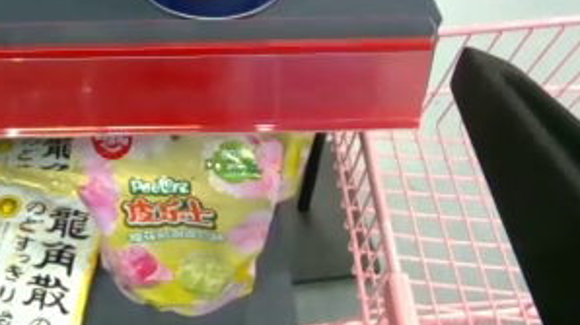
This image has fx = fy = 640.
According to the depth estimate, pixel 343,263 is 121.9 cm from the camera.
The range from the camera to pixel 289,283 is 65.9 cm.
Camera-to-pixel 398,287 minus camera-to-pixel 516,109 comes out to 33.3 cm.
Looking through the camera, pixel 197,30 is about 25.8 cm away.
